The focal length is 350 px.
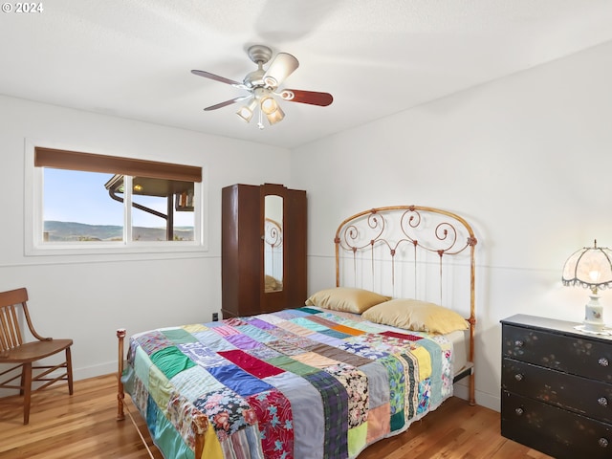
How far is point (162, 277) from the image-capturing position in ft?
12.4

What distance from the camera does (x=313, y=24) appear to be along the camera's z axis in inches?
77.7

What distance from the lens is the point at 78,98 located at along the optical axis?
9.99 ft

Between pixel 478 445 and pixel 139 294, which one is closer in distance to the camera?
pixel 478 445

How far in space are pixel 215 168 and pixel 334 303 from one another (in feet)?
6.99

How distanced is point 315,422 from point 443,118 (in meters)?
2.64

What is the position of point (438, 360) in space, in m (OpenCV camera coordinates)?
(0.91, 0.89, 2.38)

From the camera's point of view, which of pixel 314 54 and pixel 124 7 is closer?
pixel 124 7

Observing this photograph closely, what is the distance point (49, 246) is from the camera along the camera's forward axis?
10.7 feet

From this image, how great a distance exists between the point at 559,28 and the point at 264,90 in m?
1.79

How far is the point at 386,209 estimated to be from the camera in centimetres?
351

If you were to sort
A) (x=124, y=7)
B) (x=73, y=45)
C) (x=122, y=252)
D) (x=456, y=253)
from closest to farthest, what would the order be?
(x=124, y=7) → (x=73, y=45) → (x=456, y=253) → (x=122, y=252)

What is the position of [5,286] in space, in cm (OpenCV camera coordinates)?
(-257, 49, 297)

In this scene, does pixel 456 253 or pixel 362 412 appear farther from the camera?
pixel 456 253

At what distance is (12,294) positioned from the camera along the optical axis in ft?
9.54

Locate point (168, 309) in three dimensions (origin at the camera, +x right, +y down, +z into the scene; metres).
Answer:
(-1.50, 0.88, 3.81)

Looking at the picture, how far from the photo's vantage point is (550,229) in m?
2.44

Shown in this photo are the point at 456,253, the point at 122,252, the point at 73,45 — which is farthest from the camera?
the point at 122,252

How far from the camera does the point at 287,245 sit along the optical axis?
422 centimetres

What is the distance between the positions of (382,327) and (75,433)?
2310mm

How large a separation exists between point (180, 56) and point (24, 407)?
2.72 meters

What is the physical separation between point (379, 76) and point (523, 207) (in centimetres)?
146

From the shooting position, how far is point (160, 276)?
12.4 feet
